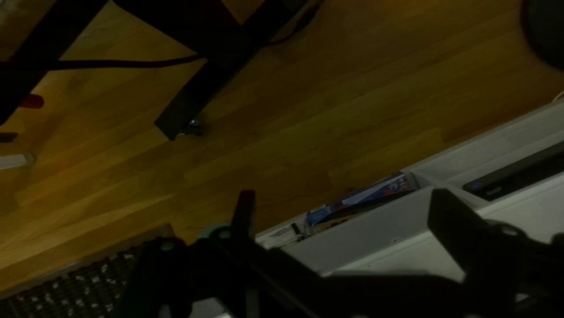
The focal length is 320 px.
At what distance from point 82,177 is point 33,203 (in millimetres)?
226

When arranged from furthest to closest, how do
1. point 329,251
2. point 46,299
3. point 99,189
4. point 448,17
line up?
point 46,299 → point 99,189 → point 448,17 → point 329,251

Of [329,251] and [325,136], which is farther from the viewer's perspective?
[325,136]

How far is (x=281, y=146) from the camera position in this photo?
100.7 centimetres

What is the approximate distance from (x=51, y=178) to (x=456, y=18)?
1396 mm

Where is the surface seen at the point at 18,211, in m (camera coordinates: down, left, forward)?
(0.186, 0.965, 1.173)

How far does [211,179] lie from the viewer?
105.2 cm

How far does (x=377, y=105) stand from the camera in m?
0.959

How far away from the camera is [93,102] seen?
1.072m

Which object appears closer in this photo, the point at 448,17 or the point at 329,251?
the point at 329,251

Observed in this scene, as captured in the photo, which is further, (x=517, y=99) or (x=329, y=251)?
(x=517, y=99)

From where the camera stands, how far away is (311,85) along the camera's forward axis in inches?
38.37

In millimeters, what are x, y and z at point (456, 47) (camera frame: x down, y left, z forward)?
(-321, -486, 917)

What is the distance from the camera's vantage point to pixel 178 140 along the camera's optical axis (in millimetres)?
1050

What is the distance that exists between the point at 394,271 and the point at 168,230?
89.5 centimetres

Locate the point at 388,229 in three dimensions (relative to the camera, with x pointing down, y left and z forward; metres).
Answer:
(0.116, -0.177, 0.548)

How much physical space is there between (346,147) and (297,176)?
0.580 feet

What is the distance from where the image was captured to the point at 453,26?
35.94 inches

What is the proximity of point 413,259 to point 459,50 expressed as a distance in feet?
2.502

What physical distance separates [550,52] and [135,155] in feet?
4.148

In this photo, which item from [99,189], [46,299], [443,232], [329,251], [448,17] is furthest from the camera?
[46,299]

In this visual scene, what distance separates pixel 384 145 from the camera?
97.0 cm

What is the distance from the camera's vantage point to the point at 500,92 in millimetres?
916
